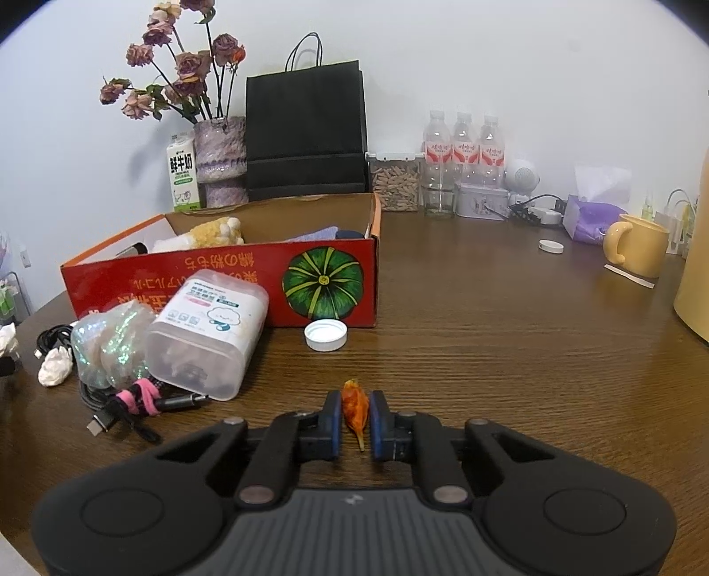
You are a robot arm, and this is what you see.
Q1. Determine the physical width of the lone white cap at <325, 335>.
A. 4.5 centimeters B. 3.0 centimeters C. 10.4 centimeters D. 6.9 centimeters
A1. B.

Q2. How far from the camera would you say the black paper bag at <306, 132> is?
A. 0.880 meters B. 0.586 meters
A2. B.

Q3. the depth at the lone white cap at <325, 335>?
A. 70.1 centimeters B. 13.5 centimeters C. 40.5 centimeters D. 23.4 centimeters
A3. D.

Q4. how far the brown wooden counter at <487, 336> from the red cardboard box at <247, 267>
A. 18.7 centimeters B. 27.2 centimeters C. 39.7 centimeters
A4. A.

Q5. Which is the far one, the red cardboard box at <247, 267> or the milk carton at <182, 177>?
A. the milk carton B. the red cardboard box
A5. A.

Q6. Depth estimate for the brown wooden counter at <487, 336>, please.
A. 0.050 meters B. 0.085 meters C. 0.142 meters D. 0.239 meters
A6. D.

